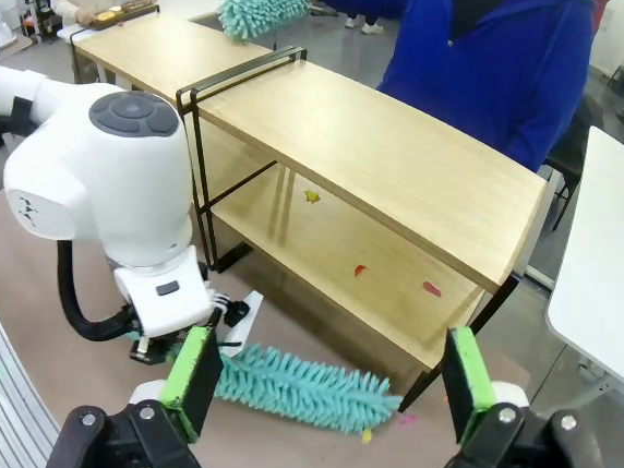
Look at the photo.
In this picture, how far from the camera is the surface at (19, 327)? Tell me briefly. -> Roughly 57.5 centimetres from the viewpoint.
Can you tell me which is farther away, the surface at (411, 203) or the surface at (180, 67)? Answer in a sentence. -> The surface at (180, 67) lies farther out.
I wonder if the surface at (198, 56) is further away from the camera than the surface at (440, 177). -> yep
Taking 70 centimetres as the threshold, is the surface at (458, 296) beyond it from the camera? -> nope
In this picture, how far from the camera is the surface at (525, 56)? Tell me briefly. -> 57.0 centimetres or so.
